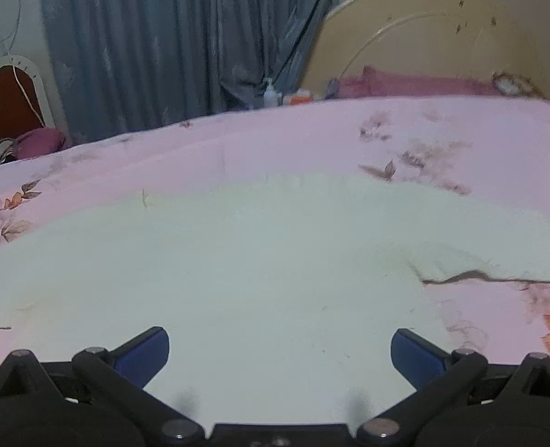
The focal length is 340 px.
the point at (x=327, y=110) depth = 562 millimetres
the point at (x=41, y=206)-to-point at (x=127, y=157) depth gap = 85 millimetres
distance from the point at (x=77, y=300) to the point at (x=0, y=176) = 432 millimetres
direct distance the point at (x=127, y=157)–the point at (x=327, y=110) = 334 millimetres
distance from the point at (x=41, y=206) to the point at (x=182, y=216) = 223 millimetres
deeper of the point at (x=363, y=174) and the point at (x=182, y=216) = the point at (x=363, y=174)
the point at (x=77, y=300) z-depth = 265 millimetres
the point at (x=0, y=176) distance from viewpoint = 484 millimetres
